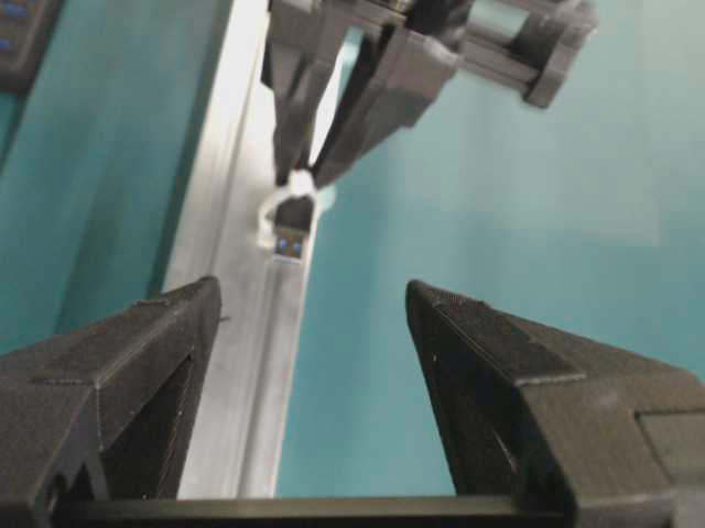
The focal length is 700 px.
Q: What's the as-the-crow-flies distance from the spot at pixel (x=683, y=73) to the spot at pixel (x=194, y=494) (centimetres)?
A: 38.0
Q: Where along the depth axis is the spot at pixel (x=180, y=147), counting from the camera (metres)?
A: 0.344
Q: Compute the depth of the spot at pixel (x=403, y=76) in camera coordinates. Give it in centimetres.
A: 22.3
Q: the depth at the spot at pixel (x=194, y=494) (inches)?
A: 11.0
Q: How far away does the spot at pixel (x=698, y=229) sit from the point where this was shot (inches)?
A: 15.5
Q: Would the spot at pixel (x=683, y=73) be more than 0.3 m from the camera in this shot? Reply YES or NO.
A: YES
